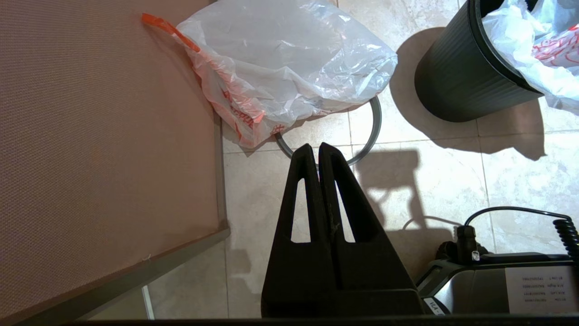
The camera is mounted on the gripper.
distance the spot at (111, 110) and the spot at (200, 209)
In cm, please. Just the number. 26.9
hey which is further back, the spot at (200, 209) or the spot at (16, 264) spot at (200, 209)
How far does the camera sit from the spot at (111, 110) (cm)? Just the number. 31.5
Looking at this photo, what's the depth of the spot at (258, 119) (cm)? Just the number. 52.5
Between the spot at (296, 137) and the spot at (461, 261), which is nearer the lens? spot at (461, 261)
